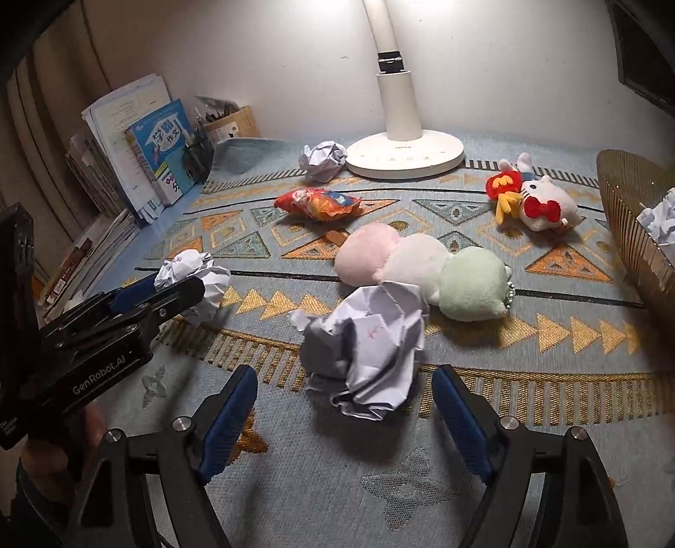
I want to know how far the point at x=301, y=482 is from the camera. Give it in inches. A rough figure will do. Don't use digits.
four inches

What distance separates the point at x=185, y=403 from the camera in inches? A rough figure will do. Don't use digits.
six inches

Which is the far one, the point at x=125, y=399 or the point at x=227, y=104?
the point at x=227, y=104

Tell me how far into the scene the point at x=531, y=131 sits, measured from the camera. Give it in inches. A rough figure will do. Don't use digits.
eleven inches

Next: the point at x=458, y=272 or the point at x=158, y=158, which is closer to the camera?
the point at x=458, y=272

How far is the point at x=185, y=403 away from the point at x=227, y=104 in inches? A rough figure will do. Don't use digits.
seventeen inches

